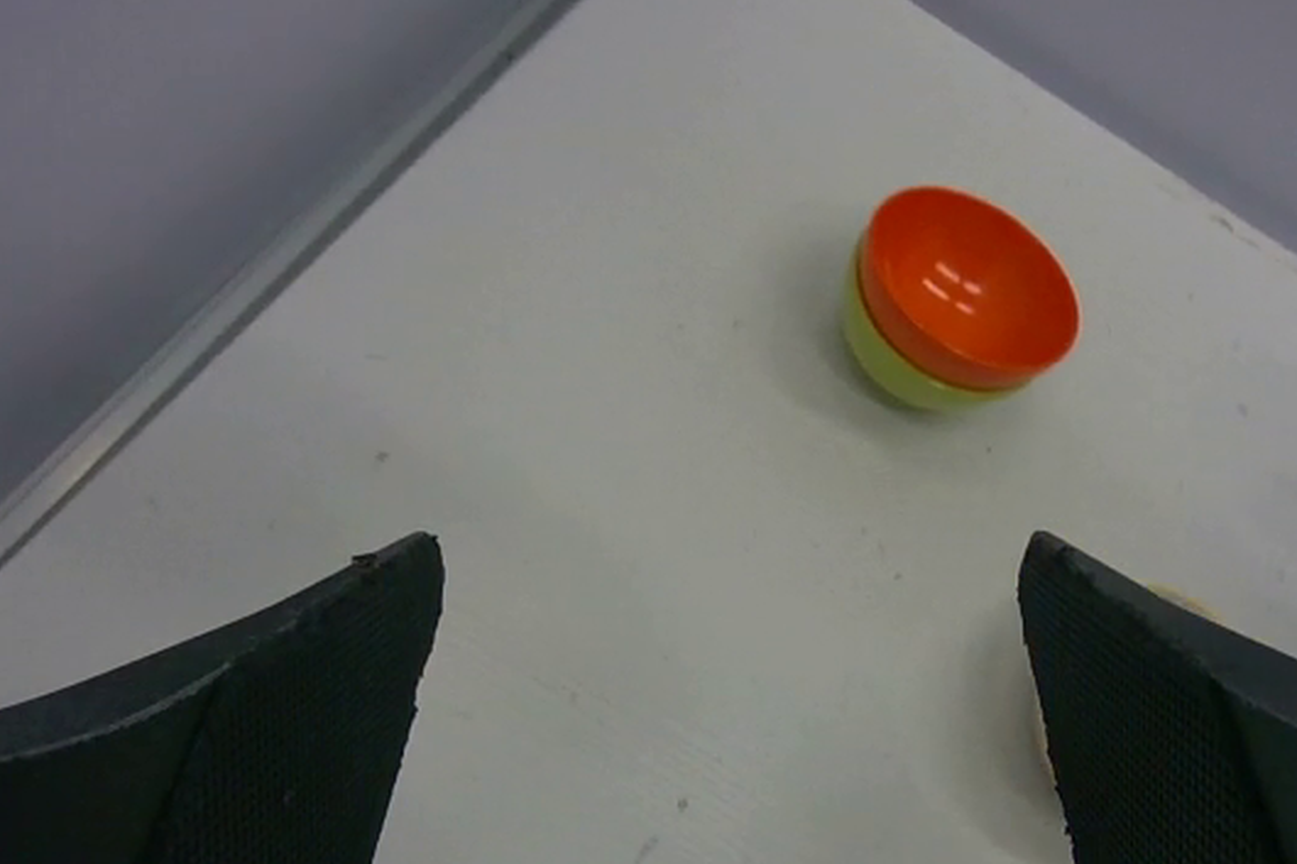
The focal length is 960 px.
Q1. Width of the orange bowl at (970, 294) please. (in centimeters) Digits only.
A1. 11.1

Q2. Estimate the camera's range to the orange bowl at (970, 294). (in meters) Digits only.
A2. 0.487

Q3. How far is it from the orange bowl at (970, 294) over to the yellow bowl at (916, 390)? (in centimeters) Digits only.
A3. 7.0

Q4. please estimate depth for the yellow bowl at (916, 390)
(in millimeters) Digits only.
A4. 453

